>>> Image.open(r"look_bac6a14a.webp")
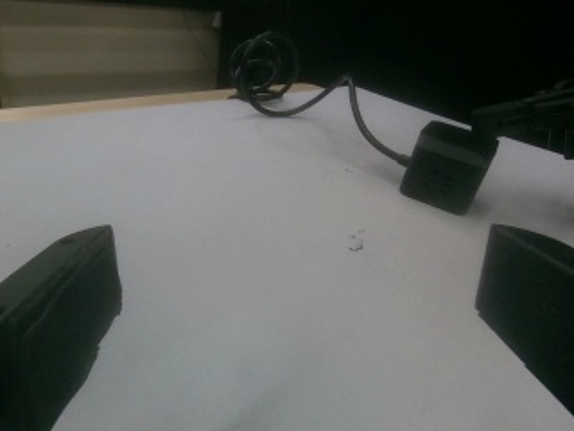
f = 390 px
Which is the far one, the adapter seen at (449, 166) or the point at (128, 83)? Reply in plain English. Out of the adapter seen at (449, 166) and the point at (128, 83), the one further from the camera is the point at (128, 83).
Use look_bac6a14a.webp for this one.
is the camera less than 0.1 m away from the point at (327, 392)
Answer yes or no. No
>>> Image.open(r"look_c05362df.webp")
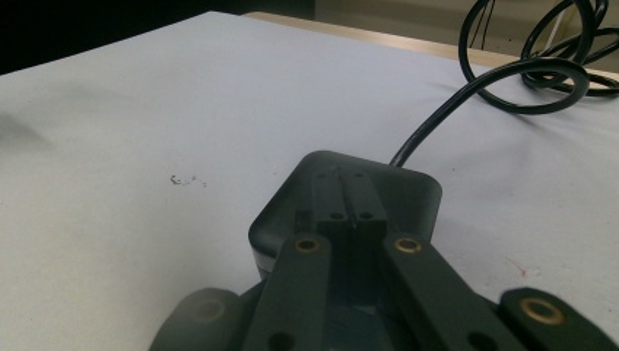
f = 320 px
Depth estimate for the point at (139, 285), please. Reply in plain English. The depth of the point at (139, 285) is 0.163 m.
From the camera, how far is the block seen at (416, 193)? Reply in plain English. In camera coordinates, the block seen at (416, 193) has a depth of 0.120 m.
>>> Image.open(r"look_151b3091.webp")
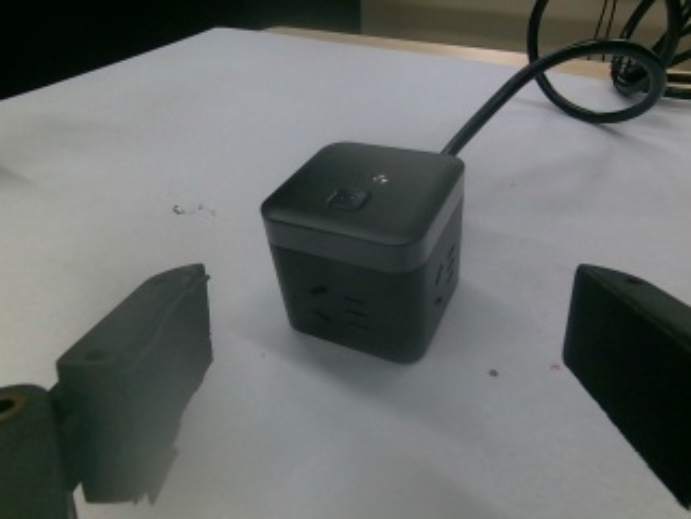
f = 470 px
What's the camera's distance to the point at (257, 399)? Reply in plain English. Measured from the camera, the point at (257, 399) is 0.170 m away.
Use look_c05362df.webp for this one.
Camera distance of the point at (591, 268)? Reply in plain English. The range from the camera to the point at (591, 268) is 0.154 m.
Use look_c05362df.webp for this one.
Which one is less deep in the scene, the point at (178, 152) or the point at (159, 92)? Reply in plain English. For the point at (178, 152) versus the point at (159, 92), closer to the camera is the point at (178, 152).
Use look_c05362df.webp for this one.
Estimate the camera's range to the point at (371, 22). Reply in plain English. The camera sees the point at (371, 22) at a depth of 1.495 m.
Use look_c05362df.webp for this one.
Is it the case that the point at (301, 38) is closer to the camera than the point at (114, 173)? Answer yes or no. No
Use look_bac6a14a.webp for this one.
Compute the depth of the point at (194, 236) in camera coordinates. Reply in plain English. The distance between the lens and the point at (194, 236) is 0.247 m.
